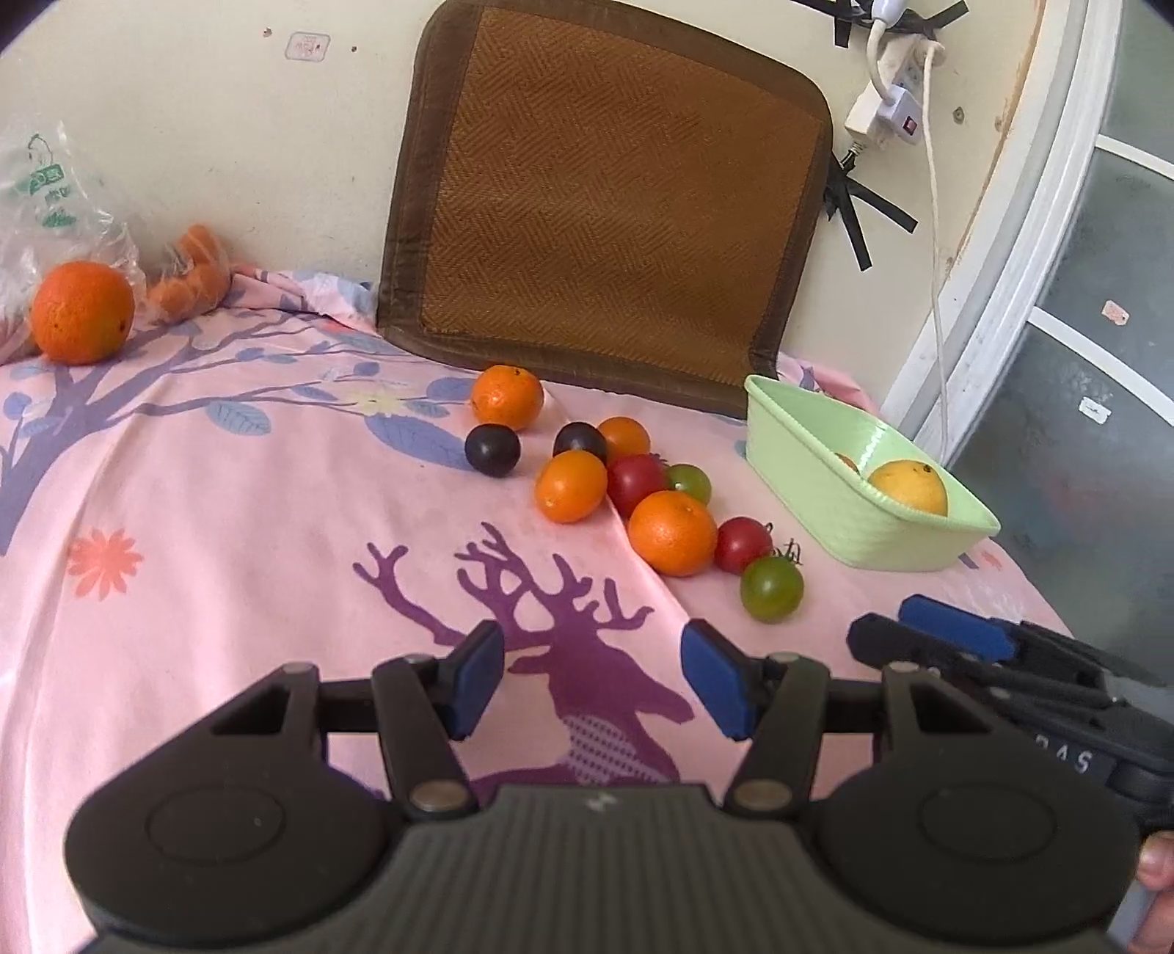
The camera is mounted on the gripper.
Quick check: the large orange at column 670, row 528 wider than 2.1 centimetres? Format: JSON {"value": true}
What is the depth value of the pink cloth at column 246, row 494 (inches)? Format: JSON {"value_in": 7.1}
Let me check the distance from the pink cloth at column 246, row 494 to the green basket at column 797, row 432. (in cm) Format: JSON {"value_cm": 28.4}
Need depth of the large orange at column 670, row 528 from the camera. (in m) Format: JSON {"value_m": 0.221}
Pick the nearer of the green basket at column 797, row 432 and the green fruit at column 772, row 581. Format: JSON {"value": "green fruit"}
